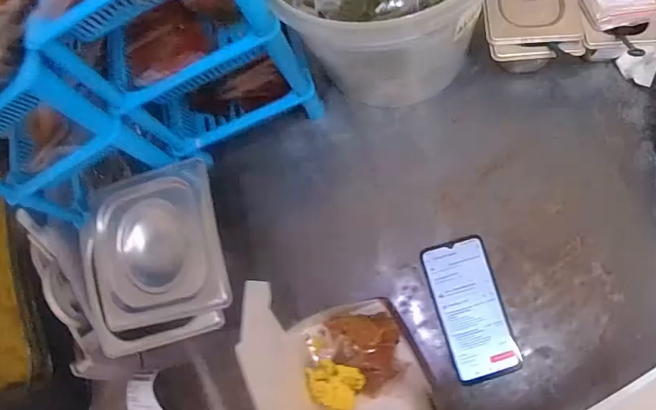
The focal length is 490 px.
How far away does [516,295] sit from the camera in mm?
533

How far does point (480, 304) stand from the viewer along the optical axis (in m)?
0.537

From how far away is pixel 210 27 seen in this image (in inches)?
20.25

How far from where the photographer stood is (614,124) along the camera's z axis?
545 mm

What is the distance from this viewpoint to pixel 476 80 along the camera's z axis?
0.606 metres

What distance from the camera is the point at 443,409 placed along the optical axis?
509 millimetres

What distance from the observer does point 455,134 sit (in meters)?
0.594

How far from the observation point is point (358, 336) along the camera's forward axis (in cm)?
54.3

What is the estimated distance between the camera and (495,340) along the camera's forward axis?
52.2 cm
